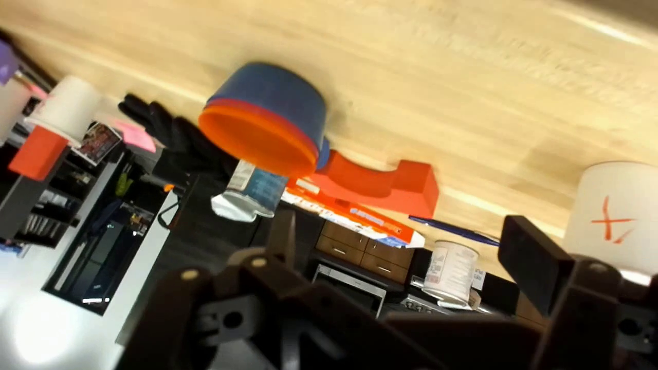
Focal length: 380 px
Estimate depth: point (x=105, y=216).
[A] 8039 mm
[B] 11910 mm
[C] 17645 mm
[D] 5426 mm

[D]

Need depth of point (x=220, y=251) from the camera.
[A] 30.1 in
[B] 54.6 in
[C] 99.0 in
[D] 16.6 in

[C]

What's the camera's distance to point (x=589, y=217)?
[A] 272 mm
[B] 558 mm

[A]

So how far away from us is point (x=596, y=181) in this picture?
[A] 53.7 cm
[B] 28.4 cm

[B]

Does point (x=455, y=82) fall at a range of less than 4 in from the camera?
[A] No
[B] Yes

[A]

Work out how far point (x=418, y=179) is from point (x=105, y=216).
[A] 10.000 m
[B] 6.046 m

[B]

